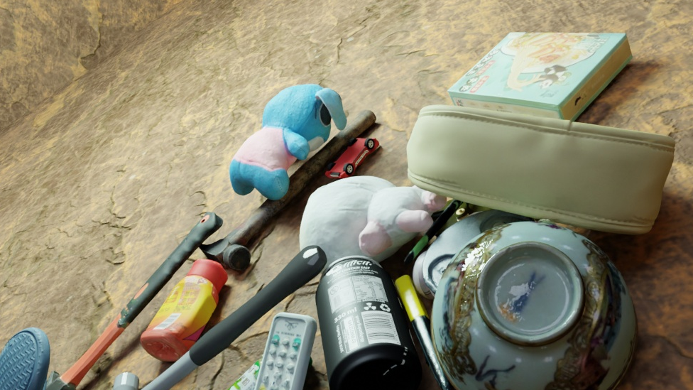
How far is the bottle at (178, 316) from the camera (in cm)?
79.9
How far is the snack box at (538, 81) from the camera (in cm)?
85.2
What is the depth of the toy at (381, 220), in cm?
70.4
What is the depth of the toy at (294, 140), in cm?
94.7
